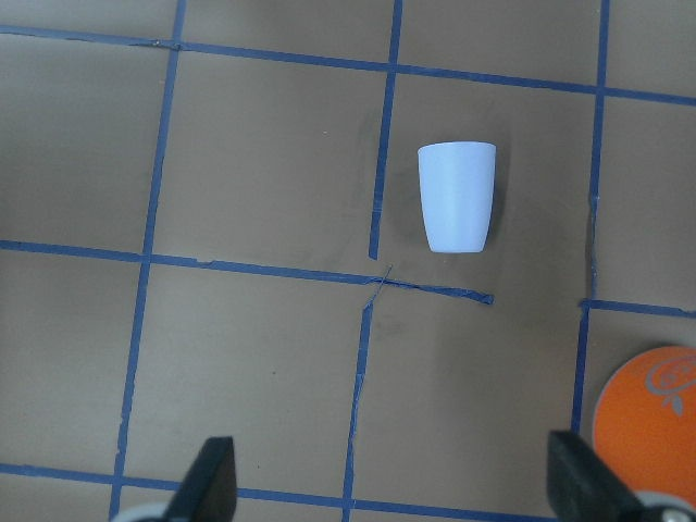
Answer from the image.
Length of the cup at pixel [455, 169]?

10.7 centimetres

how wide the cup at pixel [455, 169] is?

6.9 centimetres

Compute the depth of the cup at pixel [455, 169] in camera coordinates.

48.7 centimetres

